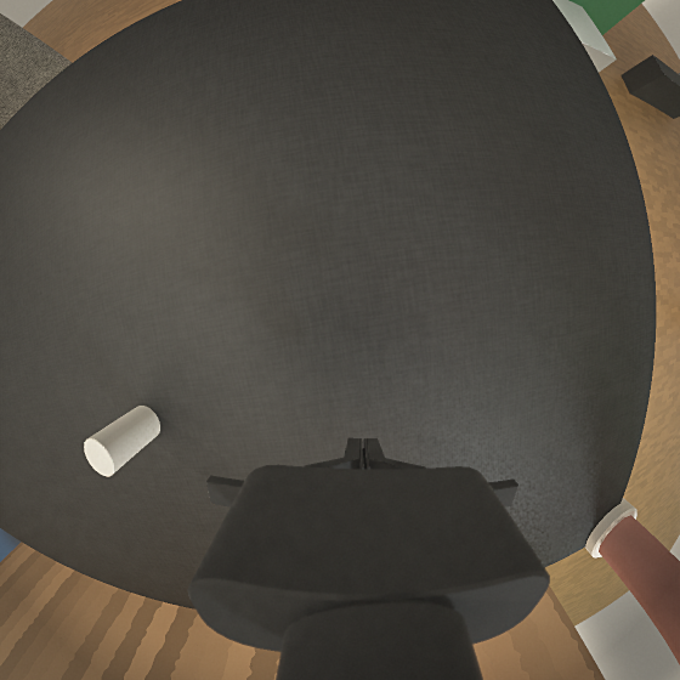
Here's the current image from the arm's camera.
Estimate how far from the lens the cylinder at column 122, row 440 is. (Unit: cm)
16.1 cm.
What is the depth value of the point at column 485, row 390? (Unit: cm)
20.3 cm.
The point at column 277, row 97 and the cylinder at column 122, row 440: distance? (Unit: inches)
10.6 in.
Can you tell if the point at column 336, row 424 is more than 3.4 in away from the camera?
Yes.
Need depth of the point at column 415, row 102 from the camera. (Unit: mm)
168 mm.
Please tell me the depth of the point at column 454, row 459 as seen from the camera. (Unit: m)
0.213 m.
